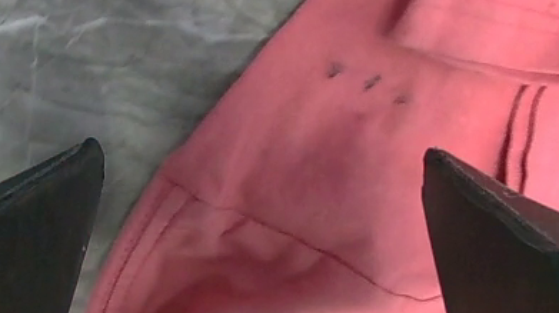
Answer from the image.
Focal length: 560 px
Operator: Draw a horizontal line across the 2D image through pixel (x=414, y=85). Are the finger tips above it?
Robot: no
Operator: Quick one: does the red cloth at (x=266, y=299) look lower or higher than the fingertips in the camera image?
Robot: lower
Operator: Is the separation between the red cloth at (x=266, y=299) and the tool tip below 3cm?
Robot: no
